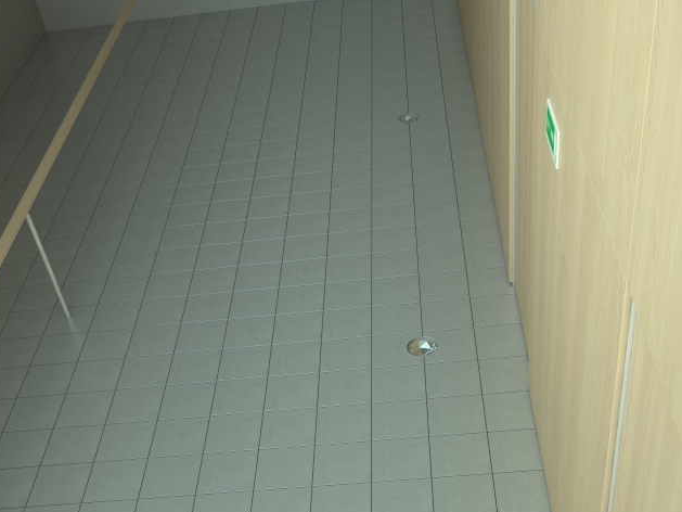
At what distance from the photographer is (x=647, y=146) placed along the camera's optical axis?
2.28 metres

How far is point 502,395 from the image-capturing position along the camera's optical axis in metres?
5.27

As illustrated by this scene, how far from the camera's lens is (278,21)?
10.9 meters

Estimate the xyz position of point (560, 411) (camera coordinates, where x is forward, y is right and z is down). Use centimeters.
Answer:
(399, 96, 67)

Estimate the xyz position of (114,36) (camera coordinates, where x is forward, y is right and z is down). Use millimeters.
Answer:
(8480, -1913, -1787)

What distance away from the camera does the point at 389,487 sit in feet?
15.6

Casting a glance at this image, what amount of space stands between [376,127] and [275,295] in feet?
8.22

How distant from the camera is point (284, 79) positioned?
9.54m

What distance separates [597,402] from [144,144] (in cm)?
640

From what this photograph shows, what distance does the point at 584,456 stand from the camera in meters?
3.35

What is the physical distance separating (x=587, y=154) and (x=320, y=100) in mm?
6098

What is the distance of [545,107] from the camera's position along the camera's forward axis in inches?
159

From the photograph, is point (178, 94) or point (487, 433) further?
point (178, 94)

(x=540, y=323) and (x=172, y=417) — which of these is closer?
(x=540, y=323)

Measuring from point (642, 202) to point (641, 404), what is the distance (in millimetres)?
574

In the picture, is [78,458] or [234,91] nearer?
[78,458]

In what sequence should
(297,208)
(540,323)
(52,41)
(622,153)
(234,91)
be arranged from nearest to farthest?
1. (622,153)
2. (540,323)
3. (297,208)
4. (234,91)
5. (52,41)

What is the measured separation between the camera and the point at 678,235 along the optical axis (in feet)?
6.64

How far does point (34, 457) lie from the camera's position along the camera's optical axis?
17.5 feet

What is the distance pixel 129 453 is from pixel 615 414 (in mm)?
3262

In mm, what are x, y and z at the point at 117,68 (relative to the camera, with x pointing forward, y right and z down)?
(10346, -2319, -1868)

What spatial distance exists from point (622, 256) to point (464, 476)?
2449 mm

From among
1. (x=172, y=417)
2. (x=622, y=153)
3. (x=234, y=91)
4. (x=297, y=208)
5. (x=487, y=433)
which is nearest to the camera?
(x=622, y=153)
